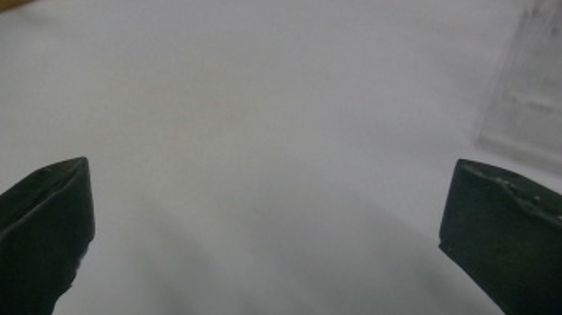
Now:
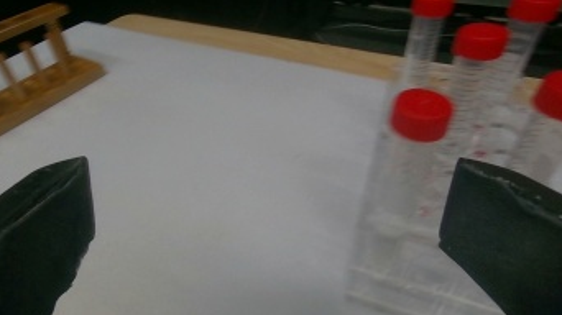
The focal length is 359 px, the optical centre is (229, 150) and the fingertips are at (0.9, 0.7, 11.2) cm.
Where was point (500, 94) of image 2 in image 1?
out of view
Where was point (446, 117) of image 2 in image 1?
out of view
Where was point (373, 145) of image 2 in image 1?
[515, 21]
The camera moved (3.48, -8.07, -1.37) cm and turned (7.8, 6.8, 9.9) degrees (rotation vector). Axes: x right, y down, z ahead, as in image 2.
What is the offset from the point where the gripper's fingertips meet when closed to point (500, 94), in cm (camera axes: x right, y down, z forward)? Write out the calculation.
Same point in image 1: out of view, so can't triangulate
Estimated depth ≈ 22.1 cm
Right of the camera ≈ 16.9 cm
Down from the camera ≈ -3.5 cm
From the fingertips = (right, down, depth) - fingertips = (16.9, -3.5, 22.1) - (0.9, 0.7, 11.2) = (16.0, -4.2, 10.9) cm
Would the fingertips close on that exact spot? no
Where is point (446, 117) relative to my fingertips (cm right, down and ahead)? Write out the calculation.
Same point in image 1: out of view, so can't triangulate
Estimated depth ≈ 12.6 cm
Right of the camera = (x - centre x) * depth / focal length = (446 - 229) * 12.6 / 359 = 7.6 cm
Down from the camera = (y - centre y) * depth / focal length = (117 - 150) * 12.6 / 359 = -1.2 cm
From the fingertips = (right, down, depth) - fingertips = (7.6, -1.2, 12.6) - (0.9, 0.7, 11.2) = (6.7, -1.9, 1.4) cm
Would the fingertips close on that exact spot? no
